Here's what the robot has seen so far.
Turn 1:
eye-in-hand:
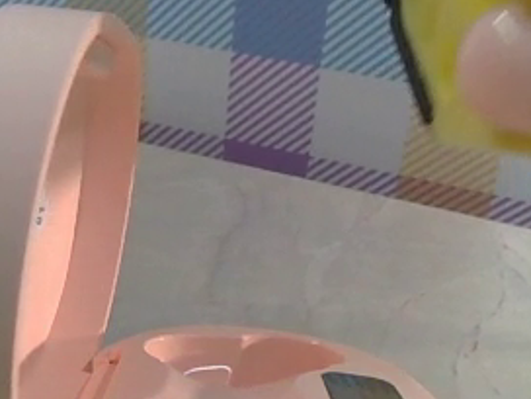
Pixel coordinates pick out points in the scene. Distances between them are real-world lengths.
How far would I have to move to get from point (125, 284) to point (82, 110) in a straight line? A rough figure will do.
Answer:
42 centimeters
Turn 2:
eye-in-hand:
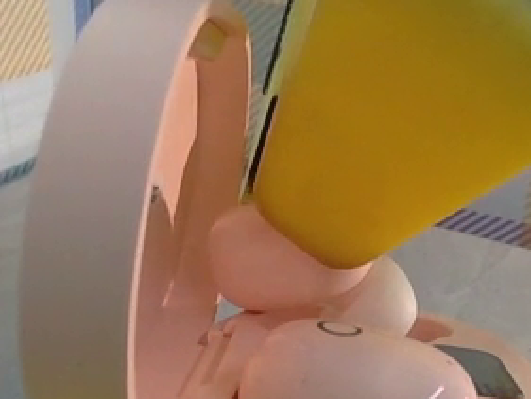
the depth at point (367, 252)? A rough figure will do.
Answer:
8 centimeters
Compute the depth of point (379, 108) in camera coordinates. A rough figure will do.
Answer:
7 centimeters
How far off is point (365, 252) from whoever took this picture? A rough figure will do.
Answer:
8 centimeters
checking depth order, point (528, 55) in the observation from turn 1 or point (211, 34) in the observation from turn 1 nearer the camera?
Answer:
point (528, 55) in the observation from turn 1
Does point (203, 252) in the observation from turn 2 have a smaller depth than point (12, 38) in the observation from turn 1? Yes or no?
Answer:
no
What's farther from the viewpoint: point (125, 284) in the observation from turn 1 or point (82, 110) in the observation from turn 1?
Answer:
point (125, 284) in the observation from turn 1
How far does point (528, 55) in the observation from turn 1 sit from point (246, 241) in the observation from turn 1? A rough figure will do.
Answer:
48 centimeters
